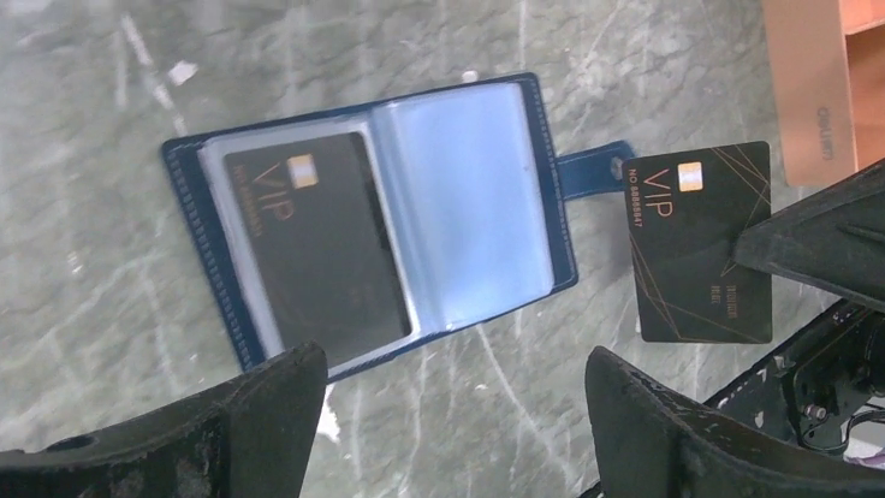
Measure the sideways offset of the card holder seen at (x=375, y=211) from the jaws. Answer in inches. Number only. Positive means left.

1.3

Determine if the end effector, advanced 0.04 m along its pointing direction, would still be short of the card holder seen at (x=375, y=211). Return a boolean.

True

